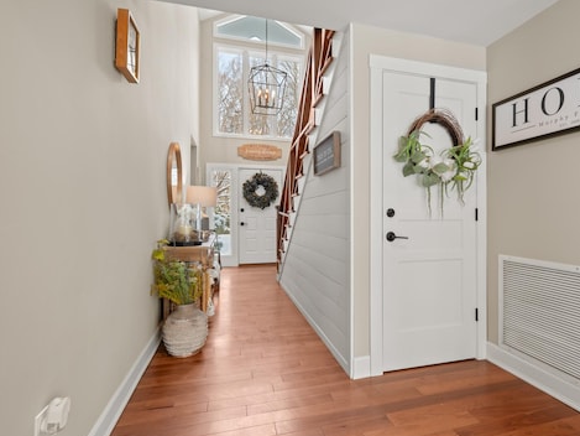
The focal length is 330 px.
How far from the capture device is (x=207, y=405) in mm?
1914

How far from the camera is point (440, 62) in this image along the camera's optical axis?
7.60 ft

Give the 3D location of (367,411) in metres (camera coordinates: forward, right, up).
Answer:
(1.77, 0.44, -1.07)

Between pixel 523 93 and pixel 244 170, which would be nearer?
pixel 523 93

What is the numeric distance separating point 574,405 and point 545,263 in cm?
79

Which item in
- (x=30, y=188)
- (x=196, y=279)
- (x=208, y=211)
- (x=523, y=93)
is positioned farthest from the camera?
(x=208, y=211)

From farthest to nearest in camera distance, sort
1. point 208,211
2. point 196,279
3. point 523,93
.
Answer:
point 208,211 → point 196,279 → point 523,93

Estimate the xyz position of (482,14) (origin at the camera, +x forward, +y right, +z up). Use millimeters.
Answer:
(2015, 1243, 1302)

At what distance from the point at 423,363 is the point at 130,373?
1.91 meters

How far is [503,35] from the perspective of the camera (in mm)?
2208

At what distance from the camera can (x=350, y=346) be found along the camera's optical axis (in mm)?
2174

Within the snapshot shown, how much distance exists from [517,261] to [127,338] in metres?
2.52

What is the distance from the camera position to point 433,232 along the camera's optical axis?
2272mm

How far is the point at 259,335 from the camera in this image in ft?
9.72

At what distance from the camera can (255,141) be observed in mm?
6948

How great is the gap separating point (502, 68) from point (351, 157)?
129 centimetres

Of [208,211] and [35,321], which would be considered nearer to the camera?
[35,321]

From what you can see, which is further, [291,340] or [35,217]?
[291,340]

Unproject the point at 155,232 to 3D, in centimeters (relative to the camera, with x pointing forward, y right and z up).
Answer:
(279, -106, -12)

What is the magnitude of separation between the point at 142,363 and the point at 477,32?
3245 millimetres

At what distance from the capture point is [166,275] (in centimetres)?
263

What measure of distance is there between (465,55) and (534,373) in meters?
2.25

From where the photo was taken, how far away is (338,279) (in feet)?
7.95
